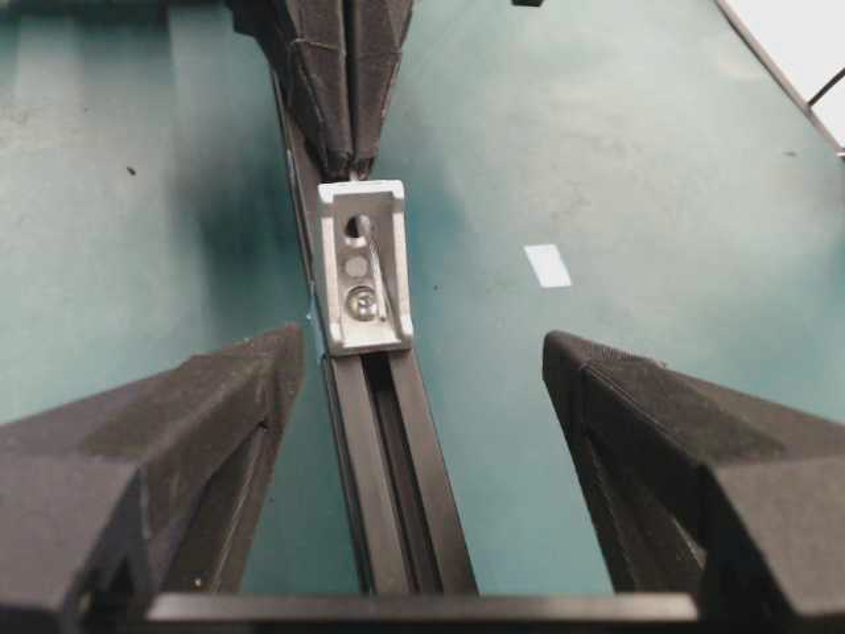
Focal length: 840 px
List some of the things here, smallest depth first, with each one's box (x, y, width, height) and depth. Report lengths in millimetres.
1. black metal rail: [275, 79, 202, 515], 164 mm
2. silver metal bracket: [316, 181, 97, 176], 194 mm
3. white paper square: [524, 244, 48, 44], 267 mm

